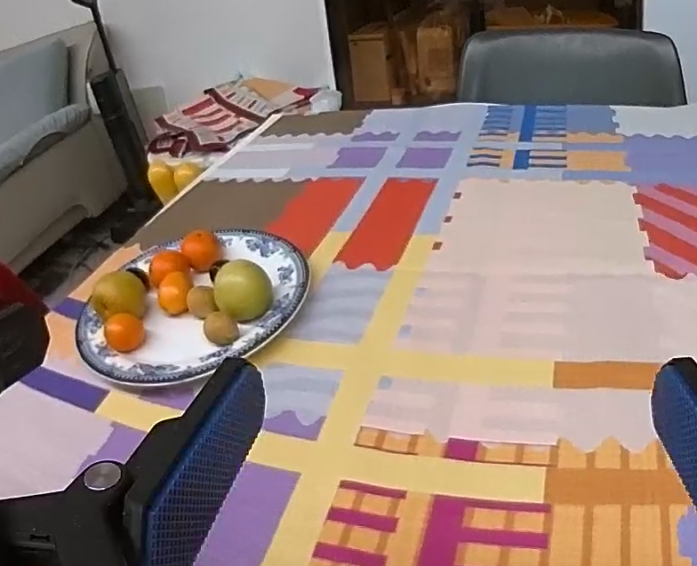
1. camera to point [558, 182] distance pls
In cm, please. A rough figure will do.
Approx. 55 cm.
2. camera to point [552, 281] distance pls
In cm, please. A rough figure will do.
Approx. 42 cm.
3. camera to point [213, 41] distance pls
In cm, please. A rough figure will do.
Approx. 186 cm.
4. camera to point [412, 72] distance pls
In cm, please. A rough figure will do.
Approx. 150 cm.
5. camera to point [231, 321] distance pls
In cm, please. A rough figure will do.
Approx. 41 cm.
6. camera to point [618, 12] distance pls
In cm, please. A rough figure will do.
Approx. 119 cm.
